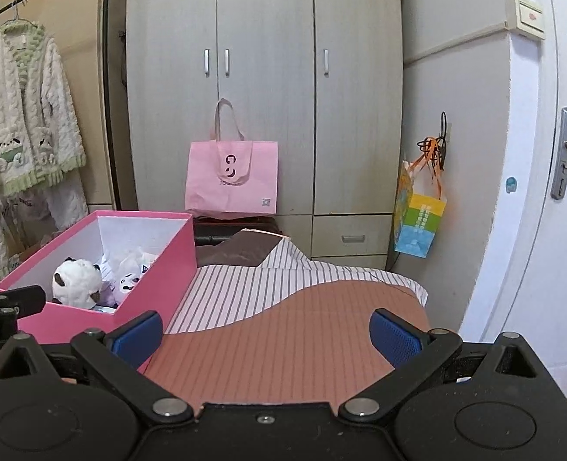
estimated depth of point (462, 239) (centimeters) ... 76.6
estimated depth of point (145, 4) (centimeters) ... 91.1
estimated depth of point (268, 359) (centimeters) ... 38.4
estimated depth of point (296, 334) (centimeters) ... 42.8
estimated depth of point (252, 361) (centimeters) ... 37.9
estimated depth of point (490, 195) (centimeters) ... 63.6
